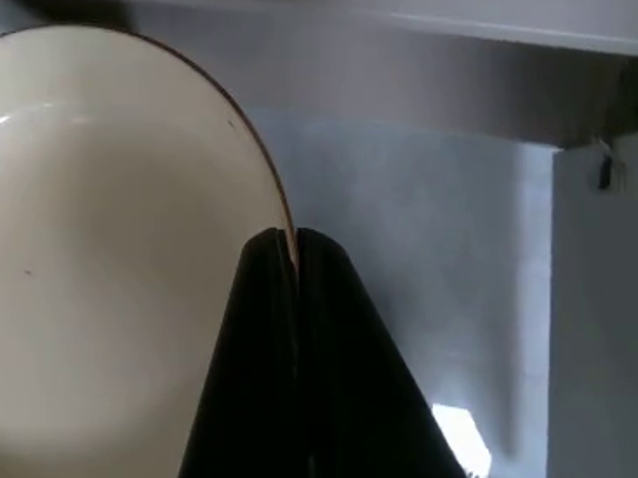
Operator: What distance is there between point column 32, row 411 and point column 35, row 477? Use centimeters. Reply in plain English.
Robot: They're about 2.0 centimeters apart.
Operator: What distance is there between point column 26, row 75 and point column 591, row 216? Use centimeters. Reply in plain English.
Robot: They're about 48.4 centimeters apart.
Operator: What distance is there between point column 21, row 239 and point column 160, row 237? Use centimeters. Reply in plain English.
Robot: They're about 4.8 centimeters apart.
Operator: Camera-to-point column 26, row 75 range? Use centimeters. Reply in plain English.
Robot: It's 16.4 centimeters away.
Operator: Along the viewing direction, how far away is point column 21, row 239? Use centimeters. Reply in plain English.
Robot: Looks like 17.4 centimeters.
